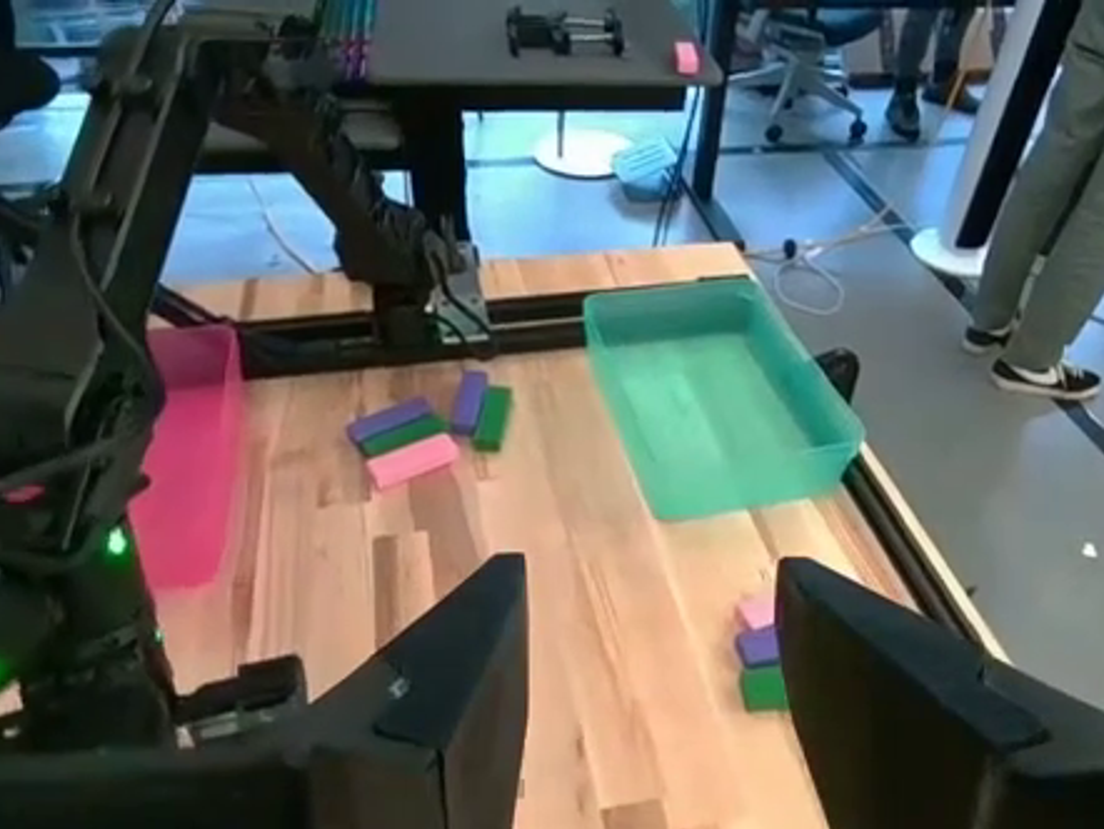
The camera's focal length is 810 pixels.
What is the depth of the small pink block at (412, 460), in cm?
69.3
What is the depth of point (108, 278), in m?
0.364
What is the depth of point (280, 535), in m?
0.645
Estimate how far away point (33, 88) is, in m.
2.063
